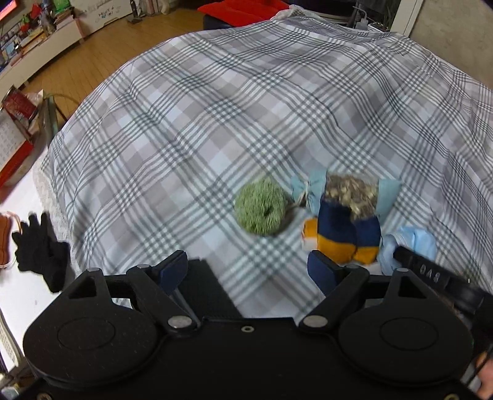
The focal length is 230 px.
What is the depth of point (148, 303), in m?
0.068
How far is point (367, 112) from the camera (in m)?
0.323
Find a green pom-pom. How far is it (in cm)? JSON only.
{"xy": [261, 202], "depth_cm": 23.4}
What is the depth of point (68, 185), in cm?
31.8
